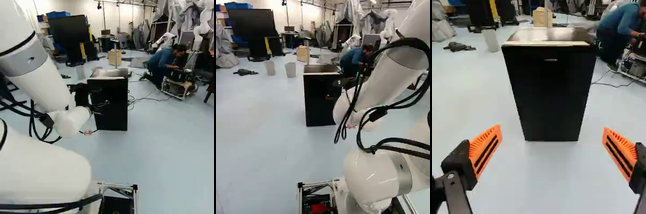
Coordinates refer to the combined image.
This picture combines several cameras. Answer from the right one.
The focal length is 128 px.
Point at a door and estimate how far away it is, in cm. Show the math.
Pixel: (549, 95)
Endpoints: (513, 93), (587, 93)
Size in the image = 587 − 513 = 74 px
Actual size ≈ 43.1 cm
Depth = focal length × actual size ÷ size in the image = 128 × 43.1 ÷ 74 = 74.6 cm
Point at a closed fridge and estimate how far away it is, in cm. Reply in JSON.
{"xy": [549, 48], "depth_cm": 58.4}
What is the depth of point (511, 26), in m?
4.64
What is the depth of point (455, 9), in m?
4.61
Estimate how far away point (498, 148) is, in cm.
102.1
